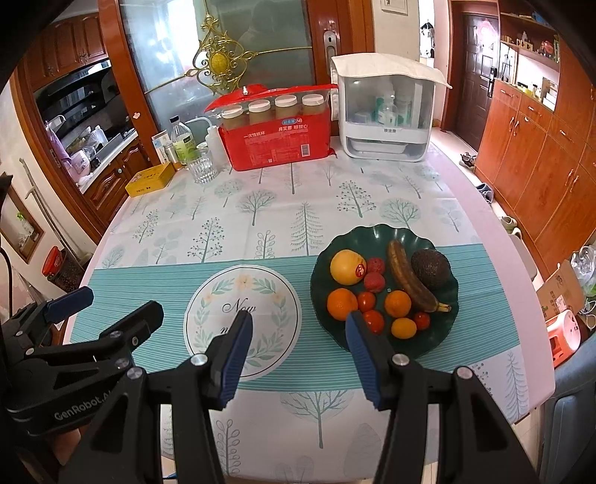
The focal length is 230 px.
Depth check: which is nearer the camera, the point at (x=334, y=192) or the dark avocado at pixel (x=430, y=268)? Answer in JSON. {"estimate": "dark avocado at pixel (x=430, y=268)"}
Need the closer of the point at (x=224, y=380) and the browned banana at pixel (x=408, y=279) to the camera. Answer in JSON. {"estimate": "point at (x=224, y=380)"}
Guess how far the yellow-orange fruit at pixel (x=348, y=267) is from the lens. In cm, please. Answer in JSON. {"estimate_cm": 32.8}
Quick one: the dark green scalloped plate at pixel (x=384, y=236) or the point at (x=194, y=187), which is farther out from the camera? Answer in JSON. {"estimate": "point at (x=194, y=187)"}
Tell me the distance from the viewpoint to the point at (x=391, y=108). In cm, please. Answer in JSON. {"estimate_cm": 46.4}
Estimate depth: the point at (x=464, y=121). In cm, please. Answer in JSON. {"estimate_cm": 200.2}
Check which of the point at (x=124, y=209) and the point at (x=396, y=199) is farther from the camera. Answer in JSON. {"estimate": "point at (x=124, y=209)"}
